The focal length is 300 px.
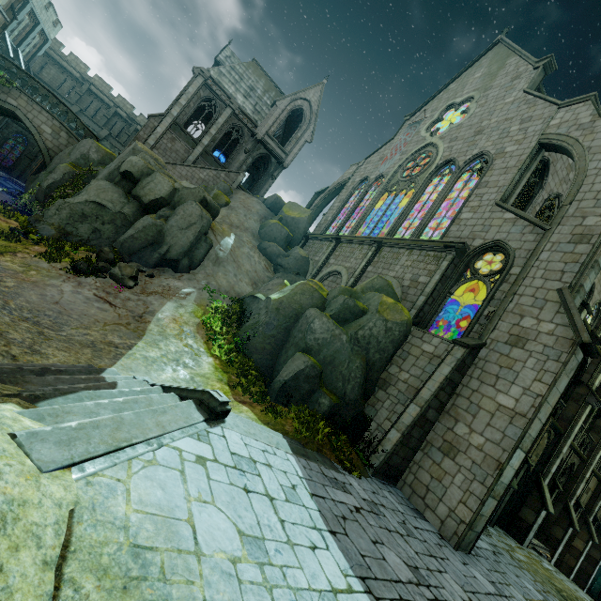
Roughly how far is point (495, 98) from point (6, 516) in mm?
28158

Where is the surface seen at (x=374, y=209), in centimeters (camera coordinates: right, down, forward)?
(592, -728, 2414)

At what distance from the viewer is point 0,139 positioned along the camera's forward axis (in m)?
32.9

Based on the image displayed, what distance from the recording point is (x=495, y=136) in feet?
59.4

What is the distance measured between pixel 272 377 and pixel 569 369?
10.5 meters

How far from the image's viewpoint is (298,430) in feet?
30.9

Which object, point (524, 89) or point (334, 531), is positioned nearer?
point (334, 531)

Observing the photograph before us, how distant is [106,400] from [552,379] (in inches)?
482

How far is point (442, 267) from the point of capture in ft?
48.4

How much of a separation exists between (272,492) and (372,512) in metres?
3.61

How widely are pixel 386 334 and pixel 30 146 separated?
147 ft

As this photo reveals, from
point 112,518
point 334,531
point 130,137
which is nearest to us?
point 112,518

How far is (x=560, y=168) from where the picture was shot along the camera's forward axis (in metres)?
17.4

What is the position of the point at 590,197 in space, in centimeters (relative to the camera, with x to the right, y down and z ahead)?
(1151, -408, 1194)

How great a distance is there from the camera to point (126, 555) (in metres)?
2.87

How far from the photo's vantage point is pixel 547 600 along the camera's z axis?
33.5 feet

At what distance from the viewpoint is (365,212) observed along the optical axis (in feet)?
79.2

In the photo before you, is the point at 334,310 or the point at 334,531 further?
the point at 334,310

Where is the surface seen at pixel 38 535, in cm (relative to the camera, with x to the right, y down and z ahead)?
(-217, 195, 249)

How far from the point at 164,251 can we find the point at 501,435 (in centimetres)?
1618

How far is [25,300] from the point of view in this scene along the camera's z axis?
9242mm

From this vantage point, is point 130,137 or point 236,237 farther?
point 130,137

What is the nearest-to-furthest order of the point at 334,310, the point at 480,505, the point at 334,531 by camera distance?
the point at 334,531 < the point at 480,505 < the point at 334,310
